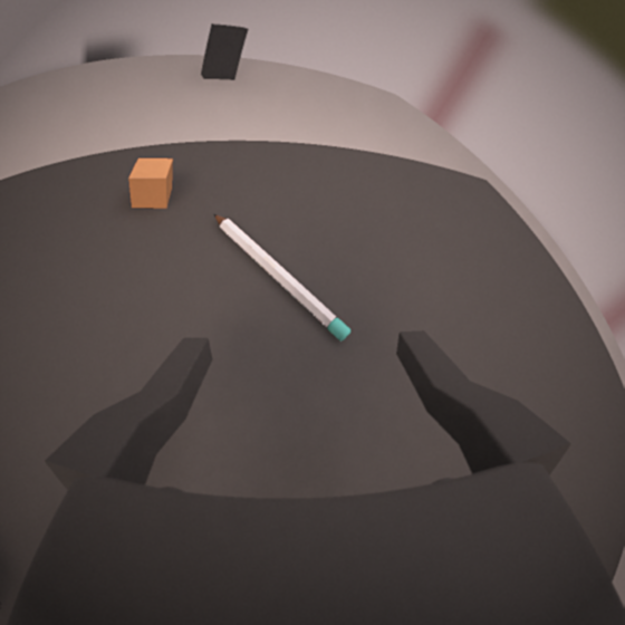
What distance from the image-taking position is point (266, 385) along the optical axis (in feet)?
0.444

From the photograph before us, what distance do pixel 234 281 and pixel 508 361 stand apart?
0.224 meters

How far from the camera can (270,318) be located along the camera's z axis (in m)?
0.156

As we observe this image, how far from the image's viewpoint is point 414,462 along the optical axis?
5.37 inches

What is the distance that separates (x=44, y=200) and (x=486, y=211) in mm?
536

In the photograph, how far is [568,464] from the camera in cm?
17.0

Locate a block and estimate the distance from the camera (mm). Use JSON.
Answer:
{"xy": [151, 182], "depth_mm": 153}

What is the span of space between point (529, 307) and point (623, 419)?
323 millimetres

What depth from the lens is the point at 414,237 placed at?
0.251 m

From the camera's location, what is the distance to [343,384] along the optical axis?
149 millimetres

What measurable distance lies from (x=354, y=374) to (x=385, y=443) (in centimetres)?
4.1

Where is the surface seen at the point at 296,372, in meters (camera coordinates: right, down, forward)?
(-0.008, 0.030, 0.144)

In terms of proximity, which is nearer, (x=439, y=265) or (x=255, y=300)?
(x=255, y=300)

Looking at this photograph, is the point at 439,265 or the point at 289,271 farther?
the point at 439,265

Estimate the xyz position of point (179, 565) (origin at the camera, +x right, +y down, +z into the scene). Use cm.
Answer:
(-1.2, 2.3, 1.8)

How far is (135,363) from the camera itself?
11.8 cm

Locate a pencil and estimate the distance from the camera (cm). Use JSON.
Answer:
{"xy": [285, 279], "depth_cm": 16.4}

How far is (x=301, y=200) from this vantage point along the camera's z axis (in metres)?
0.224

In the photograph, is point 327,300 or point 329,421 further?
point 327,300
